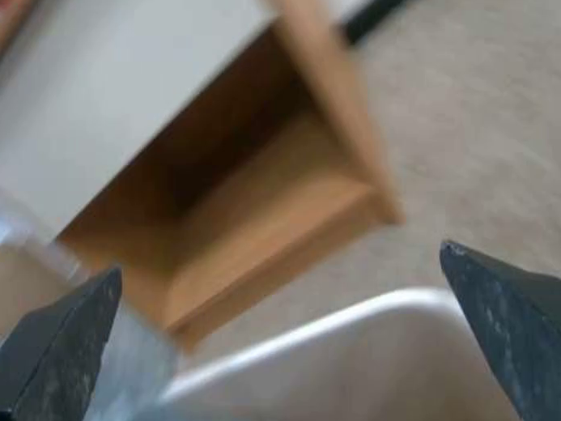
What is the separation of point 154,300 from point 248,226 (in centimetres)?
18.1

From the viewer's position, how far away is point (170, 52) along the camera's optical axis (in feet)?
1.343

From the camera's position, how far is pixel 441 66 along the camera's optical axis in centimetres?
65.3

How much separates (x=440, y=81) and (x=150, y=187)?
52.2cm

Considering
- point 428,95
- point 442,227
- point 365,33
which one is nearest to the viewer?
point 442,227

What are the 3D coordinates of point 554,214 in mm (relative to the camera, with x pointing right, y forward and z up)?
(305, 456, -3)

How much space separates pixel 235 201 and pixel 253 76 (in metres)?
0.203

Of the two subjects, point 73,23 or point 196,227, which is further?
point 196,227

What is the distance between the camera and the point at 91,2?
0.369 m

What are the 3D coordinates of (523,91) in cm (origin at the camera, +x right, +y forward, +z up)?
(32.4, 55.0, 12.0)

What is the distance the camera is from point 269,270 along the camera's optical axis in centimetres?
62.4

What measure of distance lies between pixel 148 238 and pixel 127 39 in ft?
1.103

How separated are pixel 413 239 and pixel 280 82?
373 millimetres

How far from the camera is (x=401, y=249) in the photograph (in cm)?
54.4

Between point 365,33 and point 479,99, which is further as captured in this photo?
point 365,33

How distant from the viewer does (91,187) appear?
492mm

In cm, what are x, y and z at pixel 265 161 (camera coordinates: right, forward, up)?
(-2.7, 70.5, 6.6)

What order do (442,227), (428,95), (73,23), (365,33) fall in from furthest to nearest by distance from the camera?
(365,33) → (428,95) → (442,227) → (73,23)

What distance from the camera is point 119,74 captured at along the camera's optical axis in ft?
1.357

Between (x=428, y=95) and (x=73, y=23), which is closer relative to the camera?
(x=73, y=23)

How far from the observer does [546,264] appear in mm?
438

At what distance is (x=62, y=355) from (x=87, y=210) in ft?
1.776

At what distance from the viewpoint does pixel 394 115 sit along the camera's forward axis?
0.665 metres
